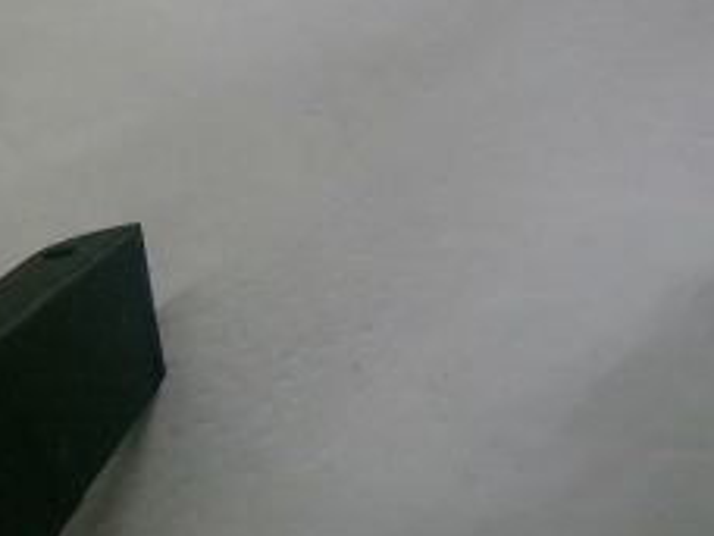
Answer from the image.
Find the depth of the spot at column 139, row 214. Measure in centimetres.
Its depth is about 11.0cm.

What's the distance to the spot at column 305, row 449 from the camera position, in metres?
0.093m.

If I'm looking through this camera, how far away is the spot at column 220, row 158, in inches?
That's 4.5in.

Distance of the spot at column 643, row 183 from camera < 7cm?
no

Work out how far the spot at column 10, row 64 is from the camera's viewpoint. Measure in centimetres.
12.5cm from the camera.

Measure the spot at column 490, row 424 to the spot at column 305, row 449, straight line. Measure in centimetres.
Roughly 2.5cm in a straight line.

